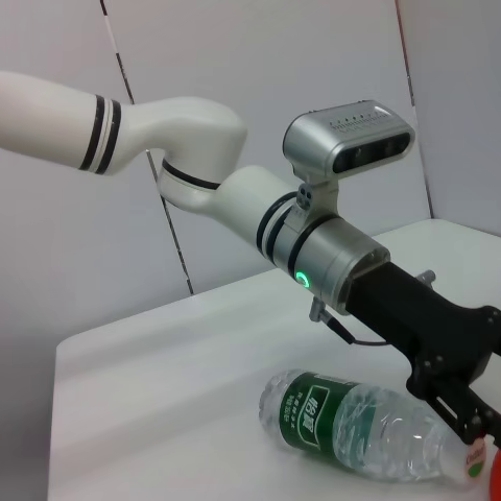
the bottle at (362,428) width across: 6 cm.
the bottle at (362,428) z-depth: 44 cm.
